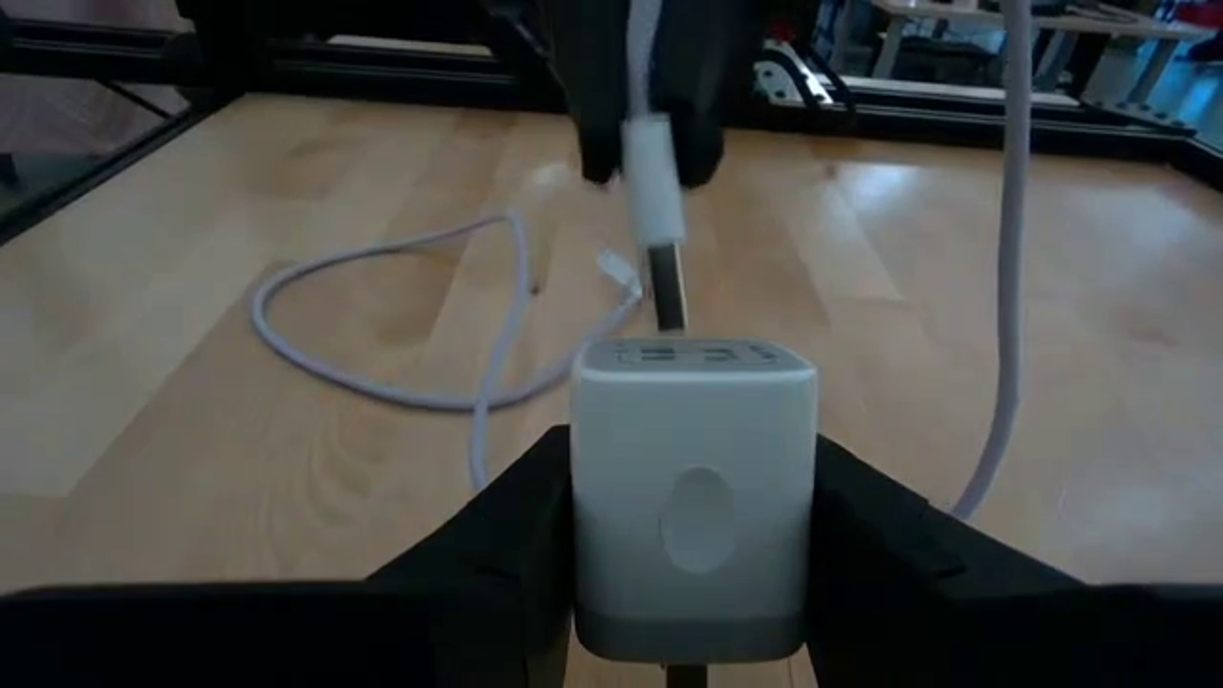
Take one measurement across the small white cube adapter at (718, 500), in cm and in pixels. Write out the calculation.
Physical span ≈ 3.0 cm
Endpoints: (574, 500), (809, 500)
Span in pixels = 809 − 574 = 235 px
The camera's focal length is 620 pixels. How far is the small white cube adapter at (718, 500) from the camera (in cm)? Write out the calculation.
Distance from the camera = focal length × physical span / span in pixels = 620 × 3.0 / 235 = 7.9 cm
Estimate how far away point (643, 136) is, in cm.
8.1
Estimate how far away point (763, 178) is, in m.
0.408
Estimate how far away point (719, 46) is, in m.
0.080
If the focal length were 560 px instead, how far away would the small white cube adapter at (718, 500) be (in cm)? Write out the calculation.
Distance from the camera = focal length × physical span / span in pixels = 560 × 3.0 / 235 = 7.1 cm
